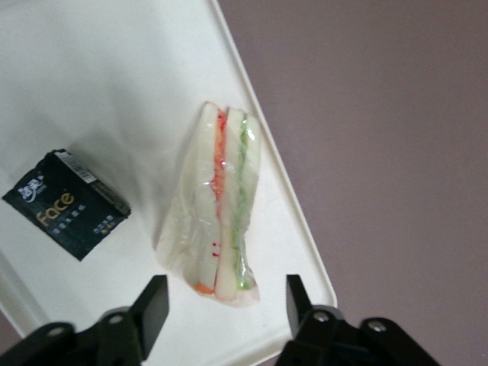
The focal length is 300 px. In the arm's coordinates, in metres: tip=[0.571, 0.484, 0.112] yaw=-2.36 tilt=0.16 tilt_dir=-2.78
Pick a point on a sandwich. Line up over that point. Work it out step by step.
Sandwich: pixel (222, 221)
Going straight down, the gripper lands at: (223, 252)
Error right in the picture ~ 0.001 m
Error up in the picture ~ 0.016 m
Picture right, in the arm's axes = (cos(yaw), sin(yaw)) = (cos(-2.36), sin(-2.36)) = (-0.710, -0.704)
Picture up, in the arm's axes = (-sin(yaw), cos(yaw)) = (0.704, -0.710)
Move = error right * picture right + error up * picture up = 0.001 * (-0.710, -0.704) + 0.016 * (0.704, -0.710) = (0.011, -0.012) m
Goal = tip + move = (0.571, 0.484) + (0.011, -0.012) = (0.582, 0.472) m
Length of the move = sqrt(0.011**2 + (-0.012)**2) = 0.016 m
Already lined up (within 0.02 m)? 0.016 < 0.02, so yes
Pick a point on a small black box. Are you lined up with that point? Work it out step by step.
Small black box: pixel (67, 201)
Going straight down, the gripper lands at: (223, 252)
Error right in the picture ~ -0.113 m
Error up in the picture ~ 0.029 m
Picture right, in the arm's axes = (cos(yaw), sin(yaw)) = (cos(-2.36), sin(-2.36)) = (-0.710, -0.704)
Picture up, in the arm's axes = (-sin(yaw), cos(yaw)) = (0.704, -0.710)
Move = error right * picture right + error up * picture up = -0.113 * (-0.710, -0.704) + 0.029 * (0.704, -0.710) = (0.101, 0.059) m
Goal = tip + move = (0.571, 0.484) + (0.101, 0.059) = (0.672, 0.543) m
Length of the move = sqrt(0.101**2 + 0.059**2) = 0.117 m
Lined up (within 0.02 m)? 0.117 >= 0.02, so no
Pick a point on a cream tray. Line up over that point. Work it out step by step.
Cream tray: pixel (115, 85)
Going straight down, the gripper lands at: (223, 252)
Error right in the picture ~ -0.079 m
Error up in the picture ~ 0.116 m
Picture right, in the arm's axes = (cos(yaw), sin(yaw)) = (cos(-2.36), sin(-2.36)) = (-0.710, -0.704)
Picture up, in the arm's axes = (-sin(yaw), cos(yaw)) = (0.704, -0.710)
Move = error right * picture right + error up * picture up = -0.079 * (-0.710, -0.704) + 0.116 * (0.704, -0.710) = (0.138, -0.027) m
Goal = tip + move = (0.571, 0.484) + (0.138, -0.027) = (0.709, 0.457) m
Length of the move = sqrt(0.138**2 + (-0.027)**2) = 0.141 m
Already lined up (within 0.02 m)? 0.141 >= 0.02, so no
